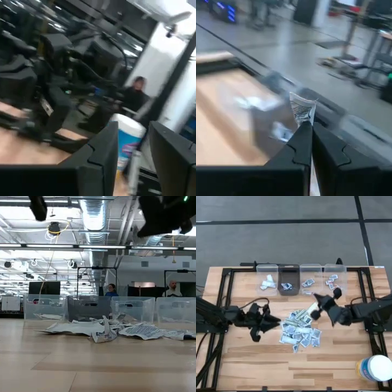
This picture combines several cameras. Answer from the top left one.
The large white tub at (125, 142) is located forty-five centimetres from the end effector's fingertips.
